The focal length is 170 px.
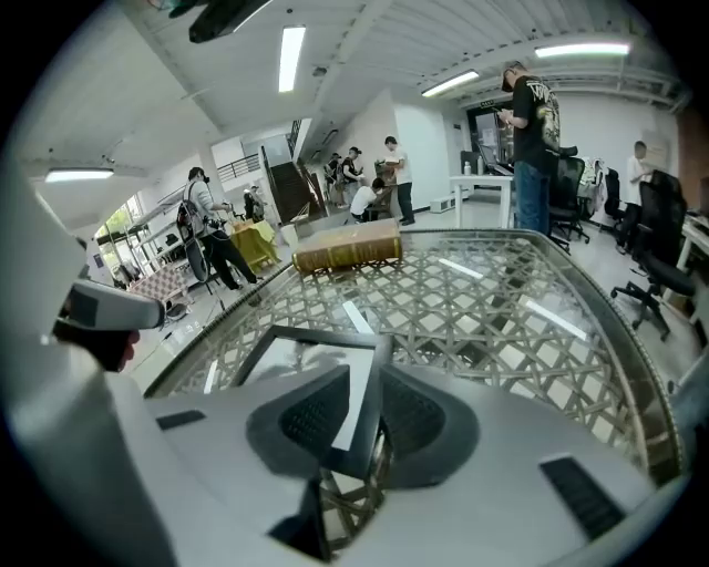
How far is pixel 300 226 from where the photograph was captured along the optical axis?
11.762ft

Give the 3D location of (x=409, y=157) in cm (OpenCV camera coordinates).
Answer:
(103.0, -261.2, 297.1)

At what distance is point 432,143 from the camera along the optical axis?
9.838ft

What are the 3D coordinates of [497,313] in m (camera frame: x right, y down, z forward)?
(0.164, 0.038, 0.166)

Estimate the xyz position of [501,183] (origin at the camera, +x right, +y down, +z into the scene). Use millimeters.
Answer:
(1089, -767, 954)

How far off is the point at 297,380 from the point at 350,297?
19.0 centimetres

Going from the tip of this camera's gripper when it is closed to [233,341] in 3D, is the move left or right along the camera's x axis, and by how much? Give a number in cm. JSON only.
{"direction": "left", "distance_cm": 19.3}

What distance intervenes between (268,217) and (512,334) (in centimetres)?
605.9

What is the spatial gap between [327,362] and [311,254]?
0.233 m

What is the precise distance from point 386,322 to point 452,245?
0.255 meters

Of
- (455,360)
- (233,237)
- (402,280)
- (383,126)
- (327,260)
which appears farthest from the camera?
(383,126)

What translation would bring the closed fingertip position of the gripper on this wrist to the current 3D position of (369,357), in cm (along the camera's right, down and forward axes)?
(1.5, 1.2, 3.3)

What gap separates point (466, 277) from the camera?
0.238 metres

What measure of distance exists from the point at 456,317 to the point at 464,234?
0.284 metres

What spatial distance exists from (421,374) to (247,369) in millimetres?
173

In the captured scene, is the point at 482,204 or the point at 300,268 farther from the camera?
the point at 482,204

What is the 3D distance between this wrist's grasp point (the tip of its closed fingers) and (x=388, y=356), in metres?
0.045

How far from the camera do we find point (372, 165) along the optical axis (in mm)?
3755

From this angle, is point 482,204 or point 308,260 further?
point 482,204

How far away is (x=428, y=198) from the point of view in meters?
3.523

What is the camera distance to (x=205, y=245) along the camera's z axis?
4.614ft

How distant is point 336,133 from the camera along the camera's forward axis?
160.79 inches

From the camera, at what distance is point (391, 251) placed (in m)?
0.300

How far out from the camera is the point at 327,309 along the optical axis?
0.248 meters

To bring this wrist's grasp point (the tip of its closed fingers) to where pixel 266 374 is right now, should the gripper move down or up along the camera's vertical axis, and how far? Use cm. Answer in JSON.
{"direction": "down", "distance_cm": 4.0}

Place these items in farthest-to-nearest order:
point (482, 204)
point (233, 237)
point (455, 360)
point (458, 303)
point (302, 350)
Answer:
point (482, 204) > point (233, 237) > point (458, 303) > point (302, 350) > point (455, 360)
